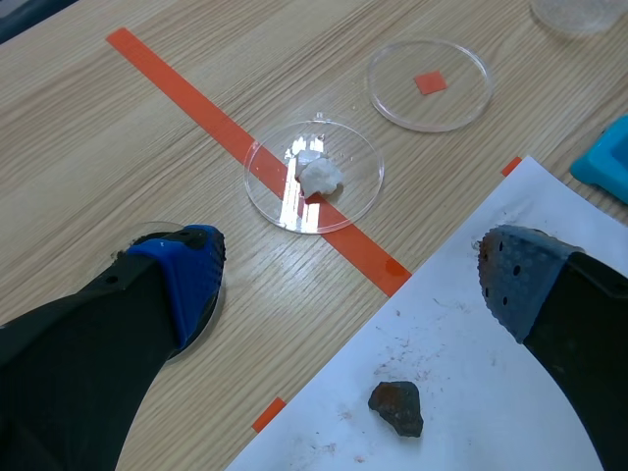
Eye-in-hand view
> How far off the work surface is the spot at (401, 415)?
~0.017 m
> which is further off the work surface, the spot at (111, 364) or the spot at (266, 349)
the spot at (111, 364)
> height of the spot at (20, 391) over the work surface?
~0.160 m
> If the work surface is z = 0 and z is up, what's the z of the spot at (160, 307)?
~0.130 m
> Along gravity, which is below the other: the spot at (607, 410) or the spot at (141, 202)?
the spot at (141, 202)
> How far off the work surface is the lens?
~0.219 m
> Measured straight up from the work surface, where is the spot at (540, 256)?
~0.132 m
